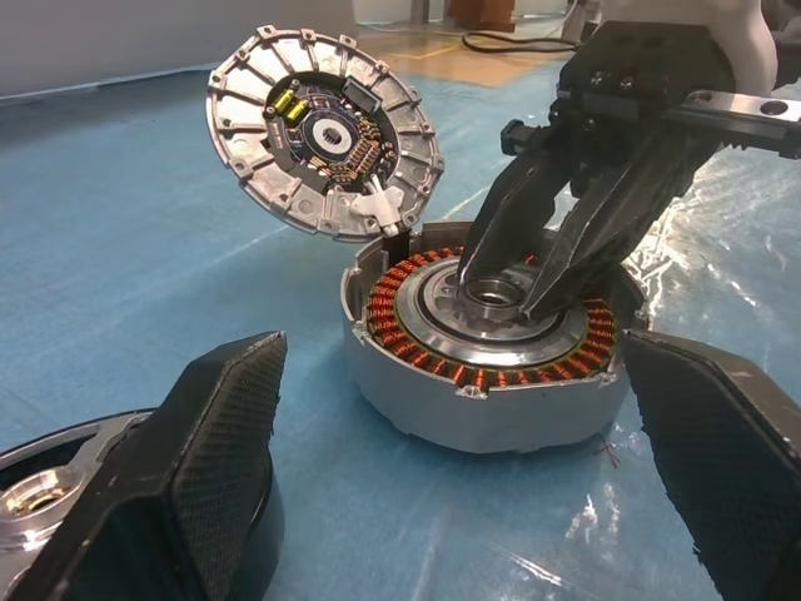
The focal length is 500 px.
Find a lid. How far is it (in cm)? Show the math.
Pixel: (323, 137)
Edge pixels: (235, 54), (417, 220)
Size in pixels = sqrt((417 - 235)^2 + (220 - 54)^2) = 246 px
Physical size: about 8.8 cm
Depth = focal length * physical size / size in pixels = 500 * 8.8 / 246 = 17.9 cm
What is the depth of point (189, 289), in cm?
21.4
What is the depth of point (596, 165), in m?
0.17
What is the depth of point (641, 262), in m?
0.25
